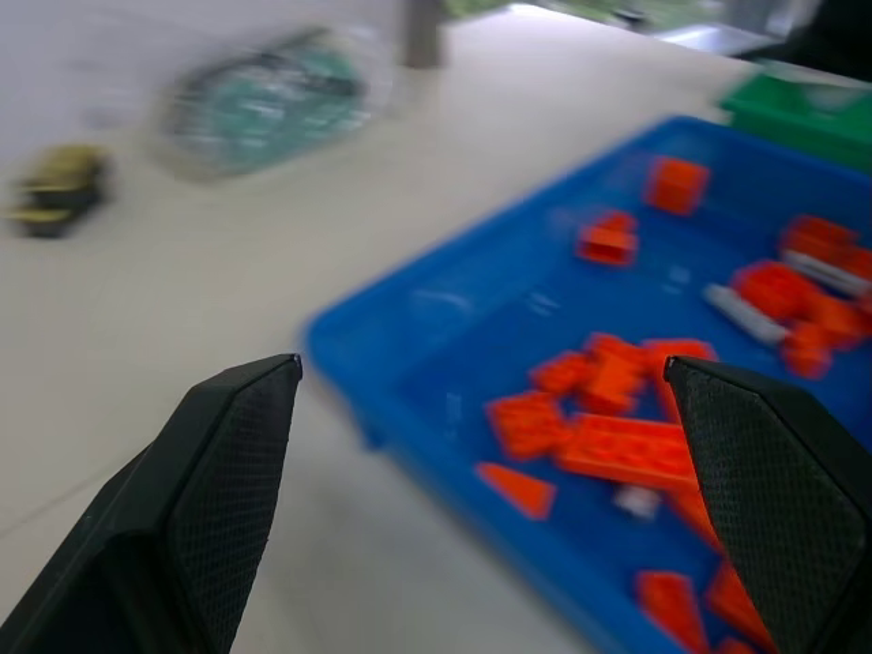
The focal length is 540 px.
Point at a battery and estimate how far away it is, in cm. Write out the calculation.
Pixel: (744, 314)
Edges: (706, 287), (781, 341)
Size in the image = sqrt((781 - 706)**2 + (341 - 287)**2) = 92 px
Real size ~ 5.4 cm
Depth = focal length * real size / size in the image = 540 * 5.4 / 92 = 31.7 cm
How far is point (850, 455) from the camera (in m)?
0.064
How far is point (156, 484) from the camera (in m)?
0.061
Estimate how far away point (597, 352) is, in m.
0.284
